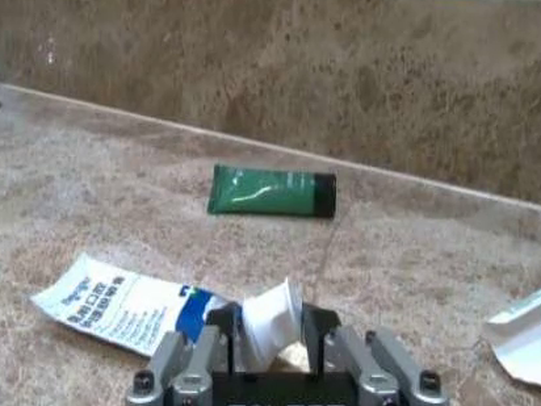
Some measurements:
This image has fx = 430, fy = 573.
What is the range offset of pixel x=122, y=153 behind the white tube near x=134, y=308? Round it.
Around 16 cm.
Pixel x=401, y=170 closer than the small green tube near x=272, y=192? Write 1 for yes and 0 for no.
0
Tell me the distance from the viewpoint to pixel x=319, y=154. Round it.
Around 41 cm.
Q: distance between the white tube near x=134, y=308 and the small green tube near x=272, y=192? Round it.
Around 13 cm.
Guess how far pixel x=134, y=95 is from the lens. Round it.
Around 48 cm.
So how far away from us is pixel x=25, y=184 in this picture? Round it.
Around 37 cm.
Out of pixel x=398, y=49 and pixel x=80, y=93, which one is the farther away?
Pixel x=80, y=93.
